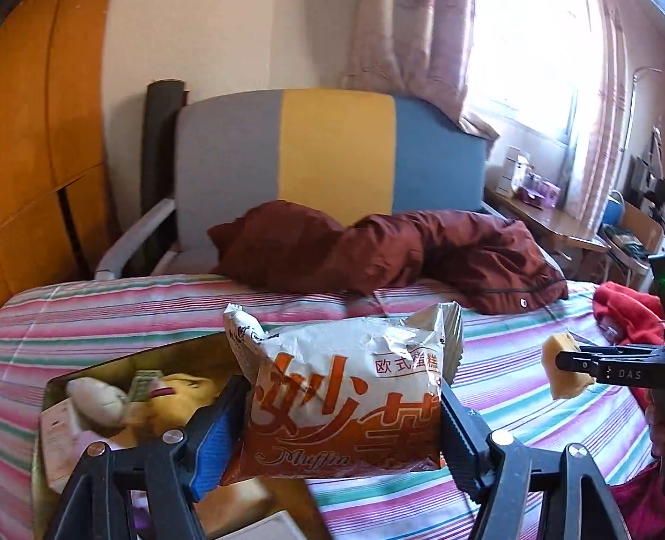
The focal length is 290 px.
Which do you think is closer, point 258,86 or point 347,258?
point 347,258

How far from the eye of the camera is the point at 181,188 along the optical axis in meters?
0.866

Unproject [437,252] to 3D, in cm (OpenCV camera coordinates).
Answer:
(17.6, -3.2, 46.4)

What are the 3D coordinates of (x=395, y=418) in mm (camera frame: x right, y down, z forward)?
(20, 46, 79)

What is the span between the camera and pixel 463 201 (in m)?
0.969

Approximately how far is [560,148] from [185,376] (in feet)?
6.079

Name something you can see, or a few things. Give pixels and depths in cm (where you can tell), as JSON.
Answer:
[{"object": "plush toy", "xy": [94, 400]}, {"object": "colour-block chair", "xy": [333, 151], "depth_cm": 87.3}, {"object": "gold storage box", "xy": [109, 367], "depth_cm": 24.0}]

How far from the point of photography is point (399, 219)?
17.07 inches

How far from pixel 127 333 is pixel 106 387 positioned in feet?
0.490

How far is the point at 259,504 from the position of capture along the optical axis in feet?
0.590

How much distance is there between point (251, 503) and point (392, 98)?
1061mm

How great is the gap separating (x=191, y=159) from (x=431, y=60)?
903 millimetres

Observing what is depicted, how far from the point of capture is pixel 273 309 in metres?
0.398

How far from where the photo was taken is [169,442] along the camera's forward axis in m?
0.059

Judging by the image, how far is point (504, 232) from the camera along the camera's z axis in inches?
18.39

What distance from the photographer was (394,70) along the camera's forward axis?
0.852 metres

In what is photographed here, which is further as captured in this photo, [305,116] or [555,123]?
[555,123]
